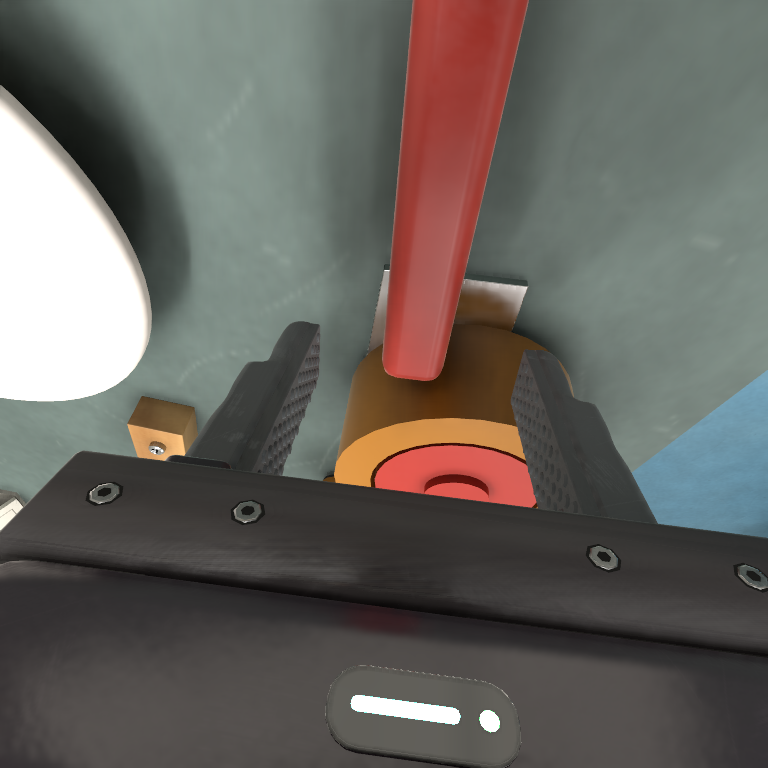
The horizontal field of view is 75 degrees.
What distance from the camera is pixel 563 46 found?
134mm

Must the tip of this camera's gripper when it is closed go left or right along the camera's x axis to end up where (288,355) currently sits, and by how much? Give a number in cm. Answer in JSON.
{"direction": "left", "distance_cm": 3.8}

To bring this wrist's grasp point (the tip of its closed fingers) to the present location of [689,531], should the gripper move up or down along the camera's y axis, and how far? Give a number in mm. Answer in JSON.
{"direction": "down", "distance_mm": 29}

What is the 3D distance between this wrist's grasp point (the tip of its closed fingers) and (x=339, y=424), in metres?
0.131

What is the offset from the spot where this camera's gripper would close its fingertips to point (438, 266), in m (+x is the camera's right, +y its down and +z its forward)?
(0.004, -0.025, -0.026)

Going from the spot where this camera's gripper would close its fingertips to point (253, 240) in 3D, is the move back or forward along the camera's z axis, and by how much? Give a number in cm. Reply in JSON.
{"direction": "forward", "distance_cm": 3.0}

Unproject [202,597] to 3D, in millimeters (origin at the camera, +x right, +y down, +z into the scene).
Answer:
(-21, 25, 58)

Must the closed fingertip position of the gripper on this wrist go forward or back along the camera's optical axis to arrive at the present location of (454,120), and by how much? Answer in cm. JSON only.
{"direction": "back", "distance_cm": 5.6}

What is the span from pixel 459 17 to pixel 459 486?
6.31 inches

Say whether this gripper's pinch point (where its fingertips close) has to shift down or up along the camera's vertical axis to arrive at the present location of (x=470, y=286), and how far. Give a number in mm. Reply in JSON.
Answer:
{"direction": "up", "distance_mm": 31}

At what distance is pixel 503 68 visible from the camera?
0.100 m

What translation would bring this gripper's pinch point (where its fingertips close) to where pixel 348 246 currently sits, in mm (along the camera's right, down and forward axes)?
(-25, -46, 27)

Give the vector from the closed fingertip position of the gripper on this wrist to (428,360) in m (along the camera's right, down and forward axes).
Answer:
(0.004, -0.001, 0.004)

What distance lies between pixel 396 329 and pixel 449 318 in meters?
0.017

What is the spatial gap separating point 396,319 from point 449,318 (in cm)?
1.6

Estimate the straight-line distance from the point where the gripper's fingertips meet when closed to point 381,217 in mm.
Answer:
57

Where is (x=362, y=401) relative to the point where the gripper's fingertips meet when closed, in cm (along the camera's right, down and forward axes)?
(-2.0, 1.4, 4.5)

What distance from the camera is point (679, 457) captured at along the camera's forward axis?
1660 mm

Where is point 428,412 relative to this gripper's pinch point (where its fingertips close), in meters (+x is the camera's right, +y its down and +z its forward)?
(0.005, 0.017, 0.018)

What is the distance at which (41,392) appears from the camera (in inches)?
8.47
